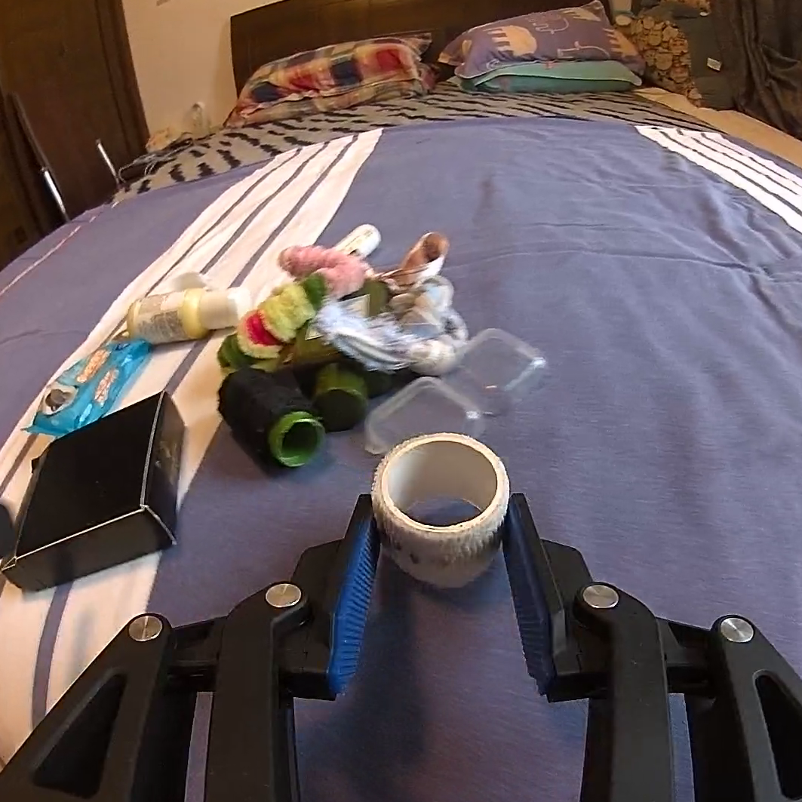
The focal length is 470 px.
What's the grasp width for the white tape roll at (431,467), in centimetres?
3.2
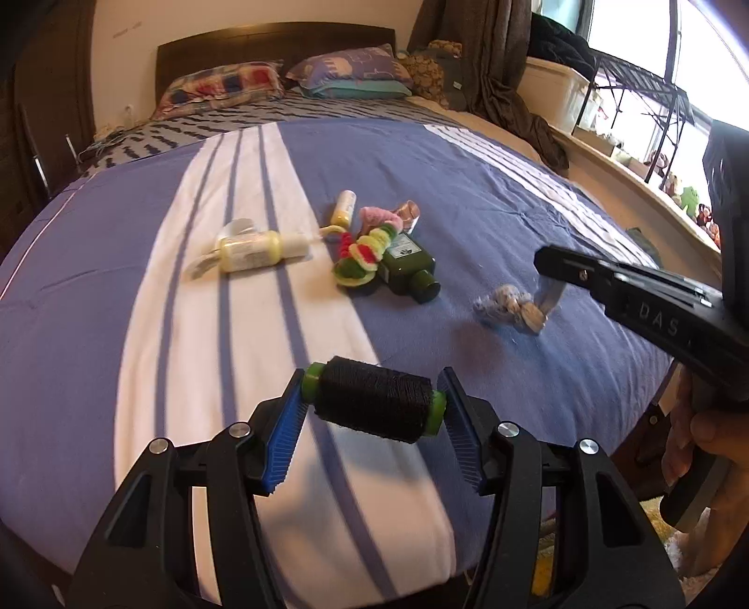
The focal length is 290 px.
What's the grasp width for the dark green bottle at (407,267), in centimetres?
5.6
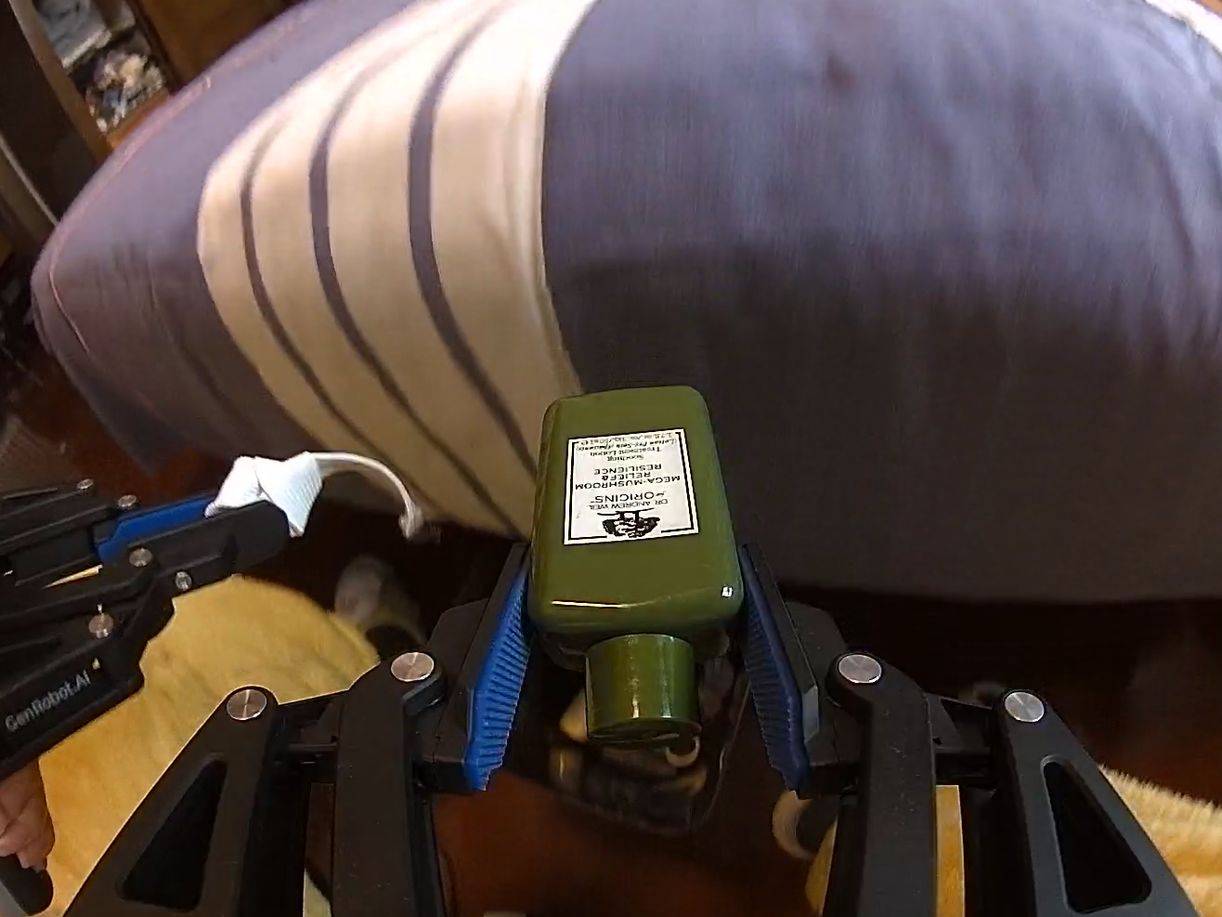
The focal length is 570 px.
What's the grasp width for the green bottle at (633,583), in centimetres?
3.9
